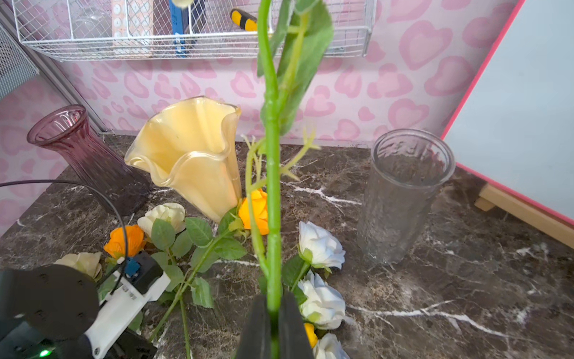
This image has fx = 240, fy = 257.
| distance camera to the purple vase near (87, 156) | 41.1 centimeters |
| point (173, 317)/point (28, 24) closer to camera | point (173, 317) |
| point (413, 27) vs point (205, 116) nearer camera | point (205, 116) |
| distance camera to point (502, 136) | 36.9 centimeters |
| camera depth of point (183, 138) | 35.5 centimeters |
